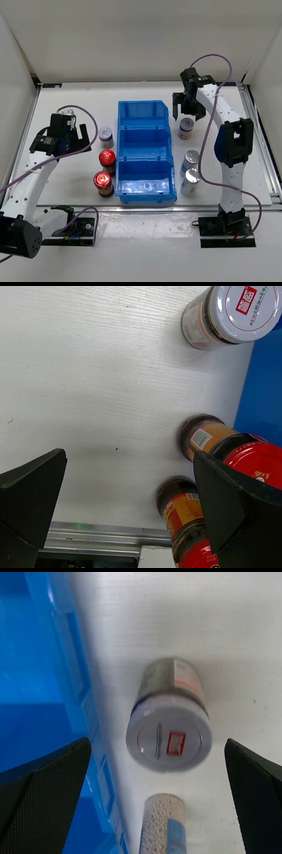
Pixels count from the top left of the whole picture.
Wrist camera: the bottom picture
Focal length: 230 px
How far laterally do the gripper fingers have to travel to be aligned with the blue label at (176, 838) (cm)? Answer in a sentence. Seen from the wrist camera, the blue label at (176, 838) is offset from the fingertips by 1.9 cm to the right.
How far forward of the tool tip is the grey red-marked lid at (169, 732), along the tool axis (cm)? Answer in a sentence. The forward distance from the fingertips along the gripper's axis to the grey red-marked lid at (169, 732) is 0.9 cm.
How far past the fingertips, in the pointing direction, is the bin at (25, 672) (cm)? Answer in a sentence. Counting only the direction the gripper points, the bin at (25, 672) is ahead of the jaw tips by 9.9 cm.
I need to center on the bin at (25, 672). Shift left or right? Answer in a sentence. With the gripper as reference, the bin at (25, 672) sits to the left.
